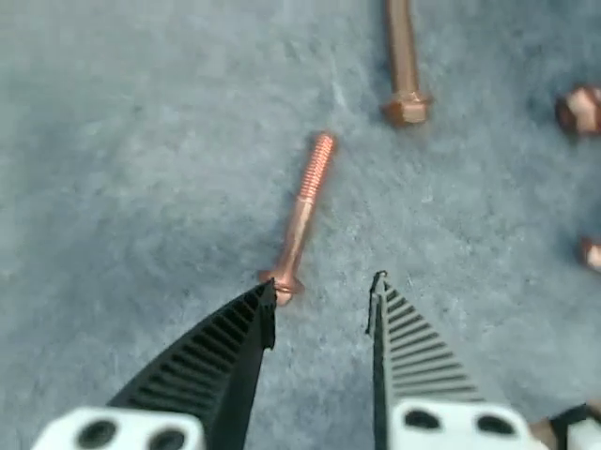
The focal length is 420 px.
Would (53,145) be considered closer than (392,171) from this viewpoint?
No

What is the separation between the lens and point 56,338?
22.5 centimetres

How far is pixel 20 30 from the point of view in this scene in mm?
201

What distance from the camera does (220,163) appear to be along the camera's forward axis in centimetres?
18.9

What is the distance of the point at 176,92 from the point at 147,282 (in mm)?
91

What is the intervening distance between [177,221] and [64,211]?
6.0cm

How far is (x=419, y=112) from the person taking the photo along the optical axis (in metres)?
0.15

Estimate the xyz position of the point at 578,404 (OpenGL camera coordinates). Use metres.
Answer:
(0.114, -0.074, -0.173)

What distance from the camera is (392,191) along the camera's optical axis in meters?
0.17

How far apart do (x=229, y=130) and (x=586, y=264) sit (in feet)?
0.50

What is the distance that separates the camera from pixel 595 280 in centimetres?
16.3

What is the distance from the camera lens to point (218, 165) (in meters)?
0.19

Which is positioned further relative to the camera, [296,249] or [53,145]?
[53,145]

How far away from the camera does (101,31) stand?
192mm

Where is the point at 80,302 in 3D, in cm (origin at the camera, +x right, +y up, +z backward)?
(-11.2, -4.0, -21.7)

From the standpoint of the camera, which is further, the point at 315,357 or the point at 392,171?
the point at 315,357

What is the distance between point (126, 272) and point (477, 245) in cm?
16.2

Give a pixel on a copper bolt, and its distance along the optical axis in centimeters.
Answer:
[300,216], 17.4 centimeters
